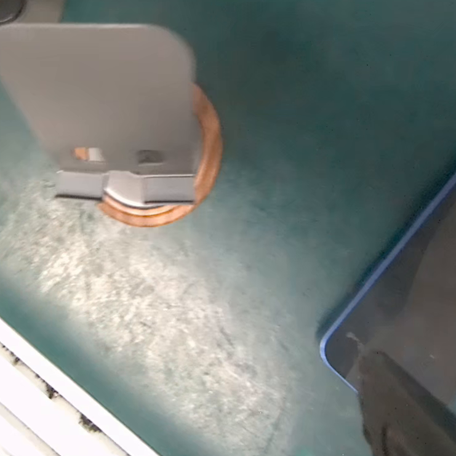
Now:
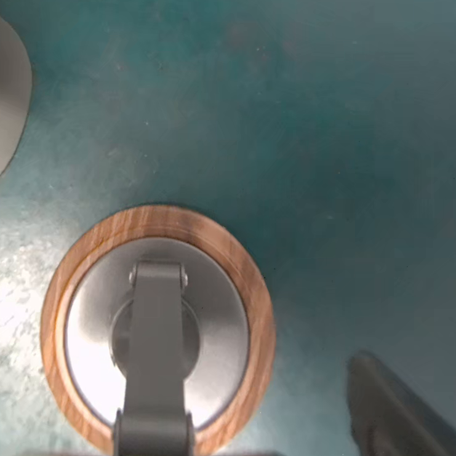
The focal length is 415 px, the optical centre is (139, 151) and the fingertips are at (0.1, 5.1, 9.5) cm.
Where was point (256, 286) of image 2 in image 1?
[208, 115]
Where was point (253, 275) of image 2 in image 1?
[207, 109]
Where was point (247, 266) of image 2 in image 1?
[203, 103]
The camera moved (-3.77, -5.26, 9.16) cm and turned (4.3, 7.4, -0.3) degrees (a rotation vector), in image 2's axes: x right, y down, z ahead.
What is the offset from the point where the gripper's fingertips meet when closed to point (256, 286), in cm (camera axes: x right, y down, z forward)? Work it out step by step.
Match in image 1: (208, 115)
Lens distortion: small, but non-square pixels can throw off triangulation
Depth by eye ≈ 16.6 cm
Right of the camera ≈ 4.7 cm
Down from the camera ≈ 5.0 cm
Offset = (right, down, depth) - fingertips = (4.7, 5.0, 16.6) - (0.1, 5.1, 9.5) = (4.6, -0.1, 7.1) cm
Between the fingers? no
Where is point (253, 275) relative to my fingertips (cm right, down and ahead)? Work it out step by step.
Match in image 1: (207, 109)
Lens distortion: small, but non-square pixels can throw off triangulation
Depth by eye ≈ 16.6 cm
Right of the camera ≈ 4.6 cm
Down from the camera ≈ 4.6 cm
Offset = (right, down, depth) - fingertips = (4.6, 4.6, 16.6) - (0.1, 5.1, 9.5) = (4.5, -0.5, 7.1) cm
Between the fingers? no
